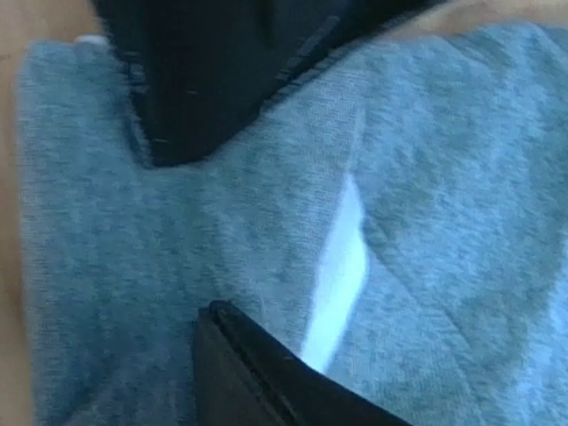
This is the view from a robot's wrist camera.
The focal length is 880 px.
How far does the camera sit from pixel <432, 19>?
about 19.7 centimeters

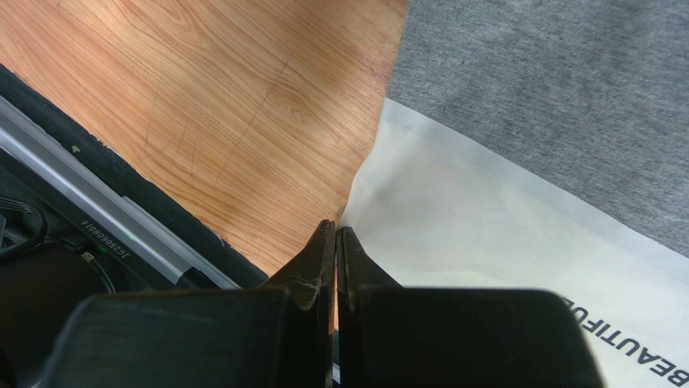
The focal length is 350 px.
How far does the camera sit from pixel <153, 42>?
about 15.6 centimeters

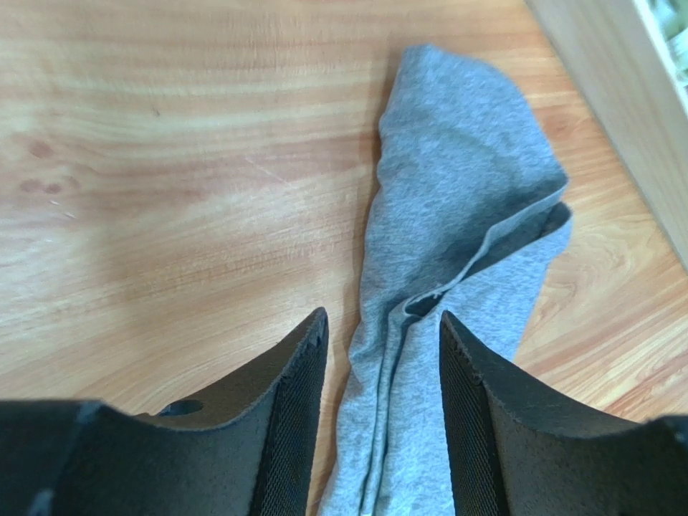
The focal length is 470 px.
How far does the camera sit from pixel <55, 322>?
about 15.2 centimeters

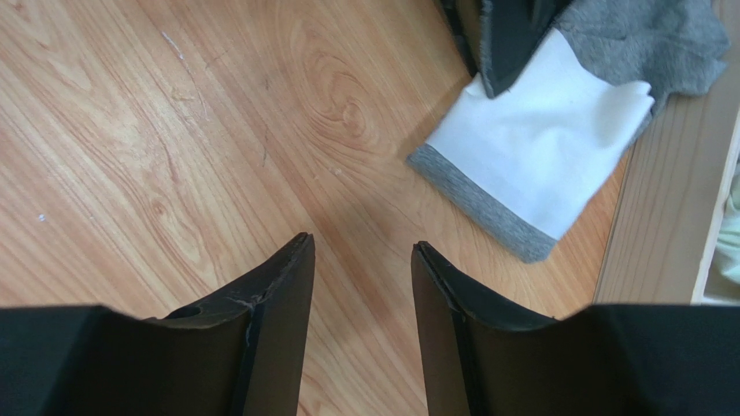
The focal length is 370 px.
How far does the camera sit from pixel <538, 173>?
about 16.9 centimeters

